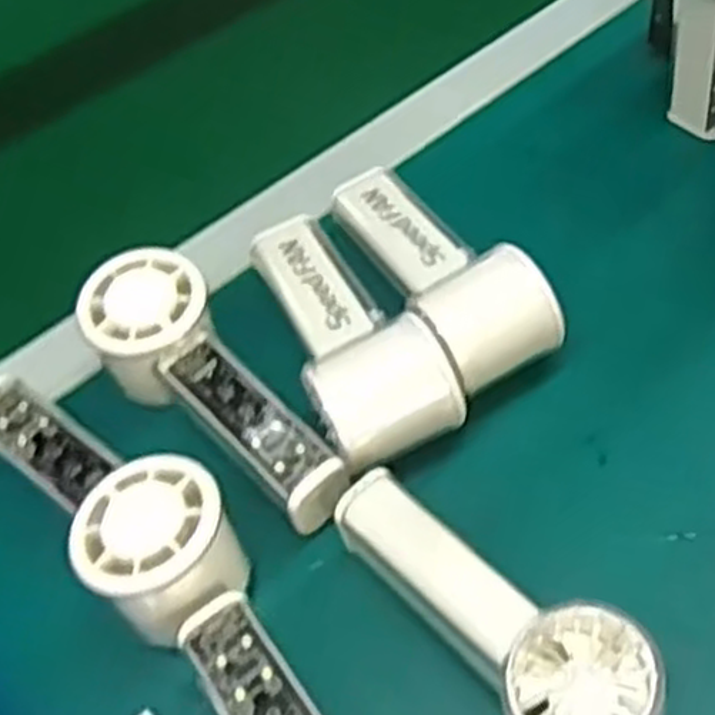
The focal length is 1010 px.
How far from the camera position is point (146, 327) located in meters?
0.483

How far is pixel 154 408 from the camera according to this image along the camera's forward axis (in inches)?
20.82

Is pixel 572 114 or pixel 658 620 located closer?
pixel 658 620

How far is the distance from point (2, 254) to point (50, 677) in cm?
25.7

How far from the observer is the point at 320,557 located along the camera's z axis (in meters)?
0.469

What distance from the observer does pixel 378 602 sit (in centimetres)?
45.1

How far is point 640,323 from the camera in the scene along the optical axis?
1.642 ft

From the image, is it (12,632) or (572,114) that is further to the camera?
(572,114)

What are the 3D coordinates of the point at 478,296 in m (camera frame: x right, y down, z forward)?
(0.057, -0.029, 0.468)

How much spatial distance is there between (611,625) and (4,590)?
0.266 meters

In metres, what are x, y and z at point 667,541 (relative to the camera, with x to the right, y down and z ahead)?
(0.136, 0.081, 0.441)

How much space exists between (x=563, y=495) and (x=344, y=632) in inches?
4.34

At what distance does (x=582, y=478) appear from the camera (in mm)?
462

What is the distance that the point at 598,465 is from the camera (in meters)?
0.465

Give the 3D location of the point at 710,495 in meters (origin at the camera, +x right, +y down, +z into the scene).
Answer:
(0.158, 0.062, 0.446)

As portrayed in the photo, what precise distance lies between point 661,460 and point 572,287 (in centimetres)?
10.5

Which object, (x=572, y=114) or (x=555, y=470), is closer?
(x=555, y=470)

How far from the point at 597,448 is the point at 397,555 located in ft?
0.374

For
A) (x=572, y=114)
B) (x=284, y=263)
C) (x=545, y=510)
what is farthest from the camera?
(x=572, y=114)

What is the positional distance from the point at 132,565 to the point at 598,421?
0.213 m

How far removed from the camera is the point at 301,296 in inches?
20.01

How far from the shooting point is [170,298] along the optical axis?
0.491 meters

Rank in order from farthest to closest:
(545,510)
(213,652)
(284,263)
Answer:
(284,263) > (545,510) > (213,652)
